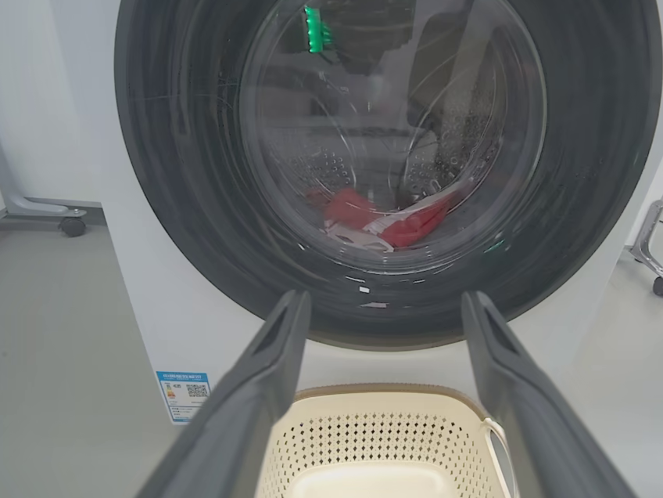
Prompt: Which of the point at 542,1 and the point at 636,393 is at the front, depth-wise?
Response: The point at 542,1.

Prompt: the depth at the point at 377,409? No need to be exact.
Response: 47 cm.

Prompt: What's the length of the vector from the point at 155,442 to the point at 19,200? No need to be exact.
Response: 77 cm.

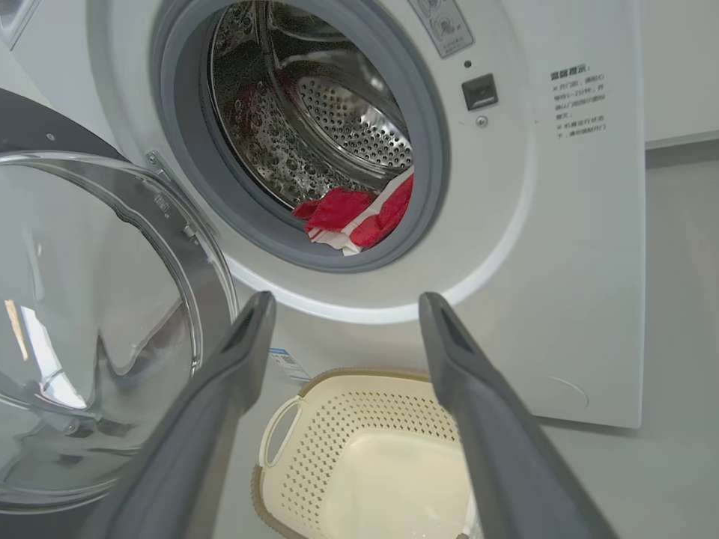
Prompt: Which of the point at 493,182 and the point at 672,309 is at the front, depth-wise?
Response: The point at 493,182.

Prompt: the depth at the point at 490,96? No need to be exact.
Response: 25 cm.

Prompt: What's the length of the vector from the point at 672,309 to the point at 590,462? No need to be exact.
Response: 26 cm.

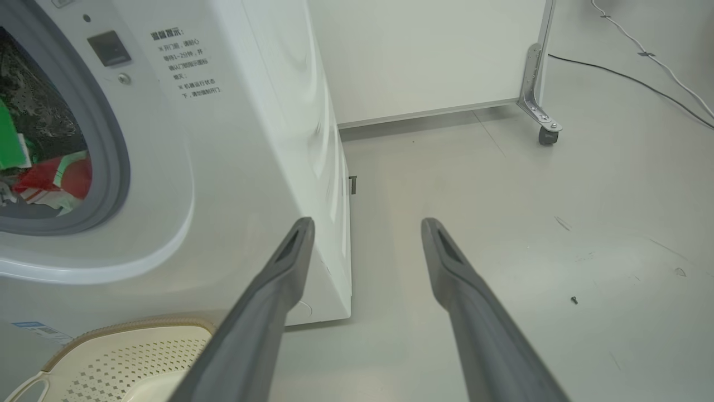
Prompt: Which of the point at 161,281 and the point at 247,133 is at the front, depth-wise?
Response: The point at 247,133.

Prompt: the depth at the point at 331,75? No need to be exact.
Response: 72 cm.

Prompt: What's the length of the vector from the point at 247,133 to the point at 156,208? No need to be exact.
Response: 15 cm.

